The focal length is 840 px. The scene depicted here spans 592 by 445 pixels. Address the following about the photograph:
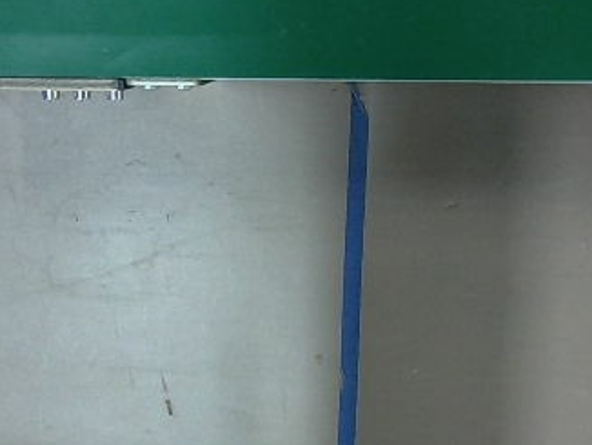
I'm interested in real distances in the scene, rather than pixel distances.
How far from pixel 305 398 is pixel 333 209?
113 mm

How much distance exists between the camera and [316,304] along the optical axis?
1.560 feet

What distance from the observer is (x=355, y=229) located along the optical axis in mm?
466

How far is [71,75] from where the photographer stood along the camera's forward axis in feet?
1.25

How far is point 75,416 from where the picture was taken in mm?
493

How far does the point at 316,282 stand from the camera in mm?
473

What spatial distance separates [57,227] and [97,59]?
127 mm

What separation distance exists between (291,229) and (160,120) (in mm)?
92

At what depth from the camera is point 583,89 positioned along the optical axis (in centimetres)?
44.5

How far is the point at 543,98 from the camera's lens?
44.7 cm

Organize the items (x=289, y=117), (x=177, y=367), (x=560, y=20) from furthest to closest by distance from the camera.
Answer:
(x=177, y=367) → (x=289, y=117) → (x=560, y=20)

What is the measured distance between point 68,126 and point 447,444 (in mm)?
282

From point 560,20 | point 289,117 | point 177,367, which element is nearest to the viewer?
point 560,20

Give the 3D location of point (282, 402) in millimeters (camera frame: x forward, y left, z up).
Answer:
(488, 8, -105)

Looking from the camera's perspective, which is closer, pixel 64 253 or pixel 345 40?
pixel 345 40

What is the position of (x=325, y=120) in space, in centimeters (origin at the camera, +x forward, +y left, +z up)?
(45.3, -1.6, 5.5)

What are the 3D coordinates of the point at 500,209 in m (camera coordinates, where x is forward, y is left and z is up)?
(0.461, -0.113, 0.007)

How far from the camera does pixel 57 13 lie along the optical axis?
37.3cm

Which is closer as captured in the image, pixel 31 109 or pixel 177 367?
pixel 31 109

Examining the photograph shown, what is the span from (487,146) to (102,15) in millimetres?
211

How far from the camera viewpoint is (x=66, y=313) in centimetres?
48.0

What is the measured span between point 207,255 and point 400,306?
112mm

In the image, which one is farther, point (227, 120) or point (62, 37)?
point (227, 120)
